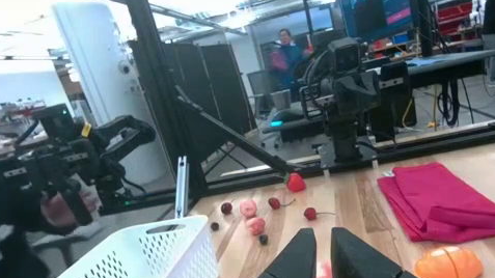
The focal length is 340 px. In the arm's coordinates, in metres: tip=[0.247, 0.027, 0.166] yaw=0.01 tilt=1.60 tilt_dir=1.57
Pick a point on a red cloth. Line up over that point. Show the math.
Red cloth: pixel (445, 213)
Where the gripper would land: below the picture
Gap right in the picture ~ 0.162 m
Gap up in the picture ~ 0.292 m
Picture right, in the arm's axes = (cos(yaw), sin(yaw)) = (cos(0.01), sin(0.01)) = (1.000, 0.010)
Picture up, in the arm's axes = (-sin(yaw), cos(yaw)) = (-0.010, 1.000)
Move = gap right * picture right + gap up * picture up = 0.162 * (1.000, 0.010) + 0.292 * (-0.010, 1.000) = (0.159, 0.294) m
Target = tip + move = (0.247, 0.027) + (0.159, 0.294) = (0.406, 0.321) m
Length of the move = sqrt(0.159**2 + 0.294**2) = 0.334 m
Lined up before the move (within 0.02 m)? 0.334 >= 0.02, so no
